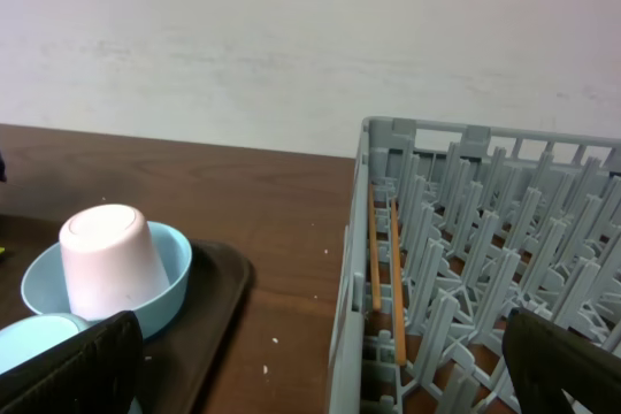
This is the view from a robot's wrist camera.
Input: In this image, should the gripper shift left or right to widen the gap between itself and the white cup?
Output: right
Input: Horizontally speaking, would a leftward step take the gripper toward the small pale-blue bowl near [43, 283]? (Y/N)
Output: Y
